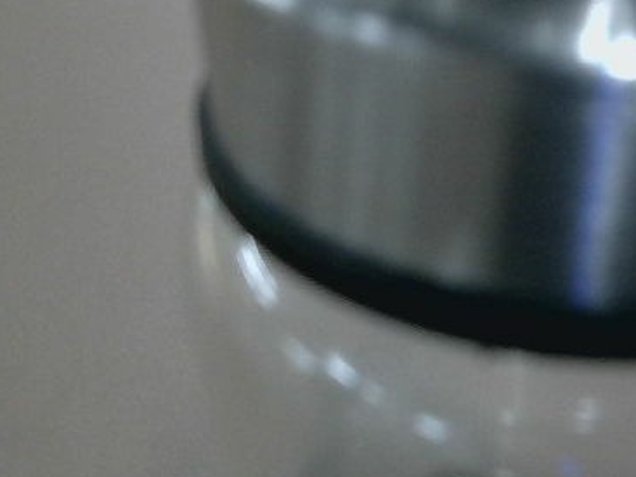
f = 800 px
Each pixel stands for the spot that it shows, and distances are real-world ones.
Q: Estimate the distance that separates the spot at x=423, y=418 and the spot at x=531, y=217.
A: They're about 90 millimeters apart.
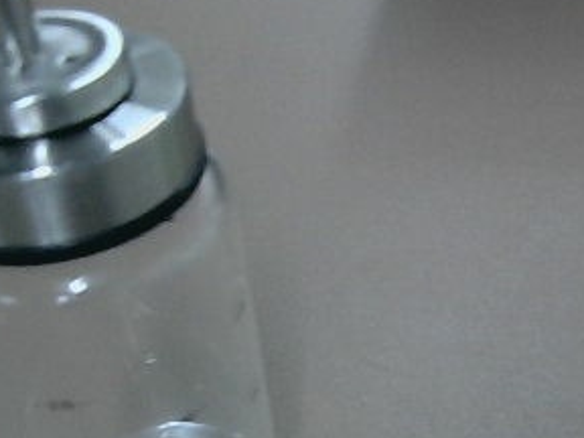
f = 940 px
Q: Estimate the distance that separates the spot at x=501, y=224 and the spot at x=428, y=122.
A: They're about 80 millimeters apart.
